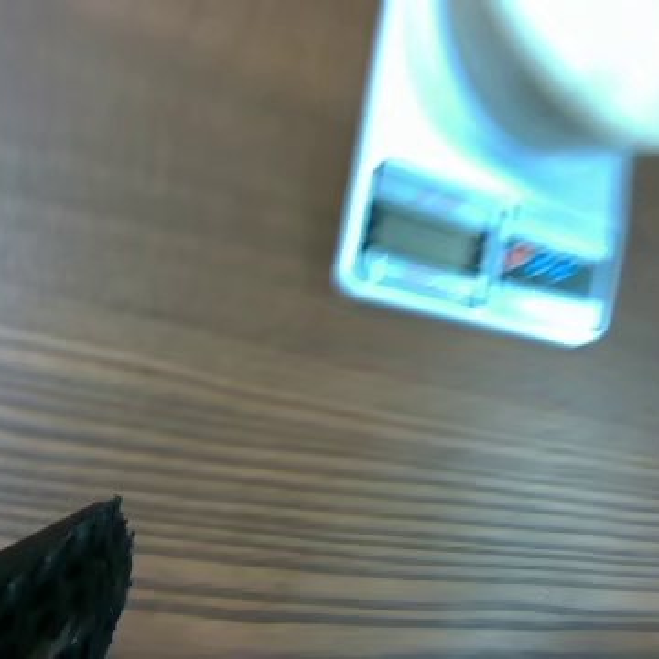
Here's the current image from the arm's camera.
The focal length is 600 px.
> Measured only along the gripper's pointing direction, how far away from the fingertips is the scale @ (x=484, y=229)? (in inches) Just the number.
8.4
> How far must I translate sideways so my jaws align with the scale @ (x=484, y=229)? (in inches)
1.3 right
